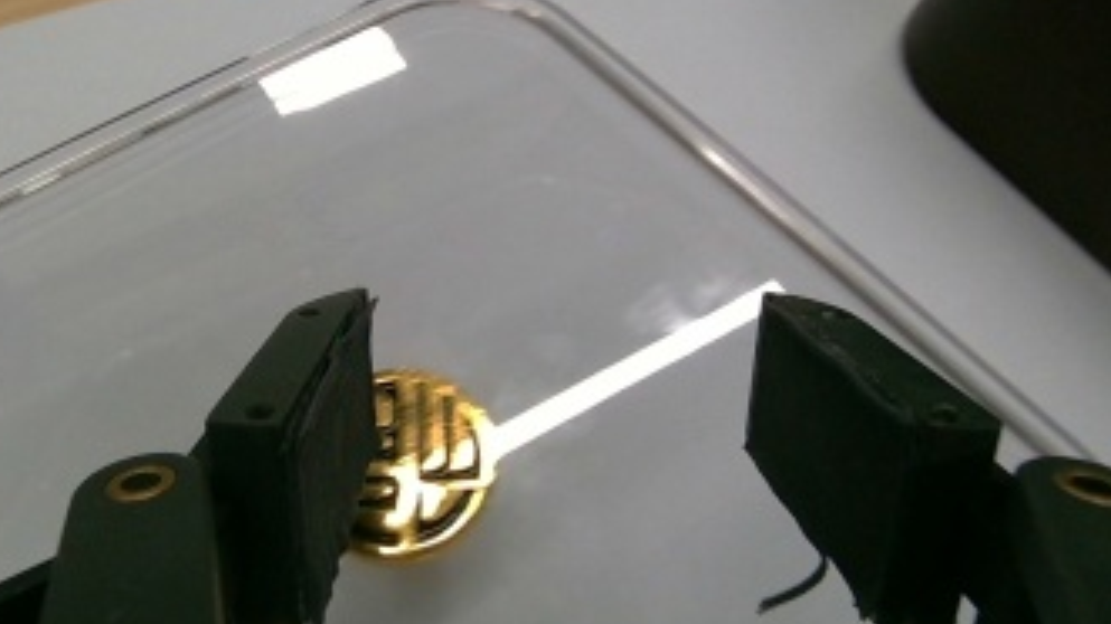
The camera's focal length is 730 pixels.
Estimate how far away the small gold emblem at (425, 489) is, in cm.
12.9
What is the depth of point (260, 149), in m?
0.20
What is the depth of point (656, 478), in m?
0.16
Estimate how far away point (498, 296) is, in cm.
18.0
